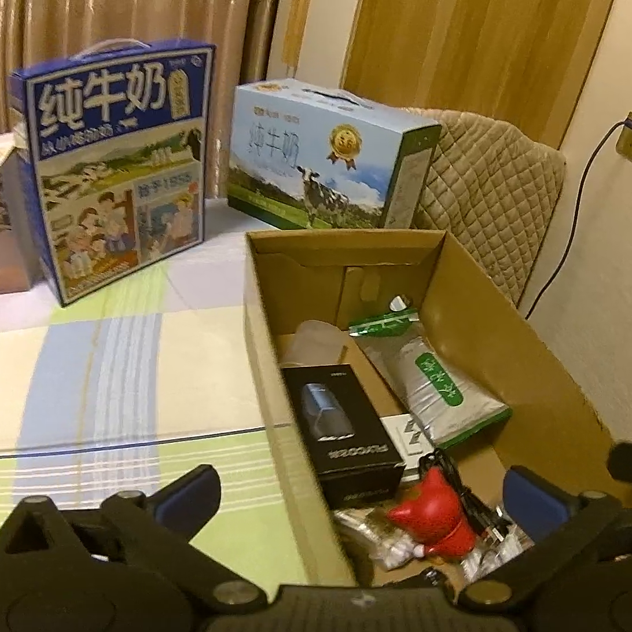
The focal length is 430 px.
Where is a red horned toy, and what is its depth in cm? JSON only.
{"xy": [430, 516], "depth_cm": 28.9}
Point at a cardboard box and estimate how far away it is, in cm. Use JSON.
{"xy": [315, 155], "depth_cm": 51.3}
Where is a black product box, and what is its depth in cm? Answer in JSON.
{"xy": [356, 461], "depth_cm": 29.1}
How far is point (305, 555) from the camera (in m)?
0.28
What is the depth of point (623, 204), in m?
0.67
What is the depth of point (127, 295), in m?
0.46
